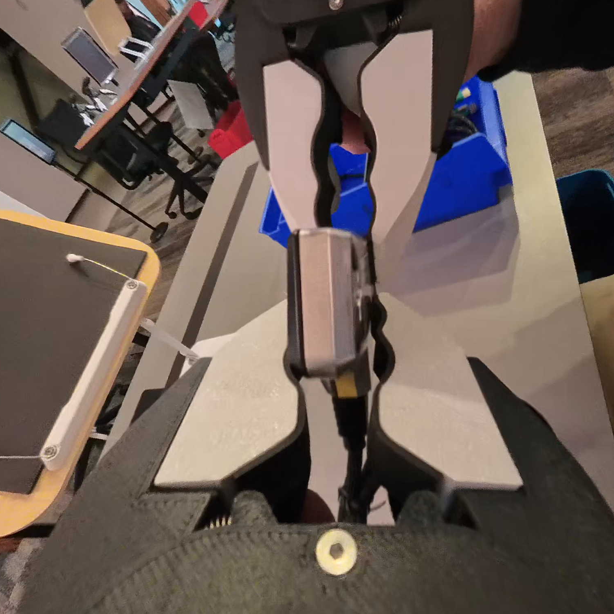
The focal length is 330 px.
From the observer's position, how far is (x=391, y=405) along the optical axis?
0.075 metres

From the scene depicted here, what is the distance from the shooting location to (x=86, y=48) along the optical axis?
291.0cm

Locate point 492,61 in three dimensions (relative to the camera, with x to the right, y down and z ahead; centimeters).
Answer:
(11.3, -14.6, 19.5)

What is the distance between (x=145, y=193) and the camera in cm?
457.1

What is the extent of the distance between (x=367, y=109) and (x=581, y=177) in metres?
0.931

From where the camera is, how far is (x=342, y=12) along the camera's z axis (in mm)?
127

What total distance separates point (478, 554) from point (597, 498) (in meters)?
0.029

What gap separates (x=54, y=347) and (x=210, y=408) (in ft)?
1.316

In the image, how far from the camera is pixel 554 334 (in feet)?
0.855

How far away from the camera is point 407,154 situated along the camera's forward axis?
0.417 ft

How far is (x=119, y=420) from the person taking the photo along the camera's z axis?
25.89 inches

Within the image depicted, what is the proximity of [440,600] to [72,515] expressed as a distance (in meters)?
0.062

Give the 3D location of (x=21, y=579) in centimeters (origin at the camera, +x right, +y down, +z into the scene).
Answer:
(-156.1, 152.3, 191.3)

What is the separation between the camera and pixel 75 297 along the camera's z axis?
42.1cm

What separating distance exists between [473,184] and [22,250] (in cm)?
53.2

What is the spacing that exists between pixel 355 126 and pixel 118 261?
0.383 m

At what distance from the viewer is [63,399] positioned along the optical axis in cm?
36.6

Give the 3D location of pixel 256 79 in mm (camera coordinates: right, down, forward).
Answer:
(-20, -95, 147)
